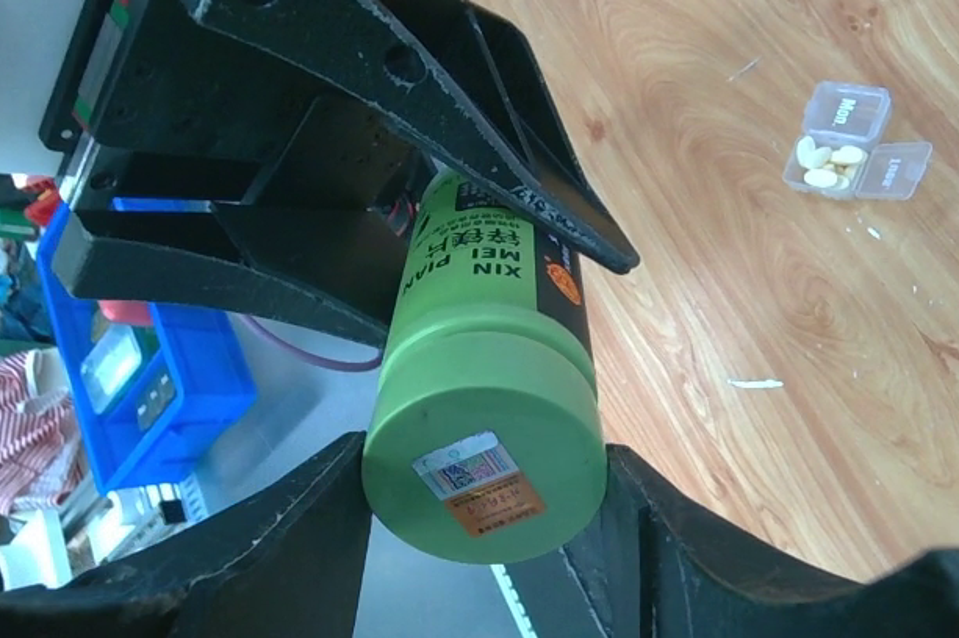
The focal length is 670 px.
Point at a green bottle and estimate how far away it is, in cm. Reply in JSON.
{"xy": [484, 454], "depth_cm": 12.8}
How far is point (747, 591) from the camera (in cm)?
6.6
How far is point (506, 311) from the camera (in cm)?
13.7
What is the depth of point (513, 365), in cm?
12.5
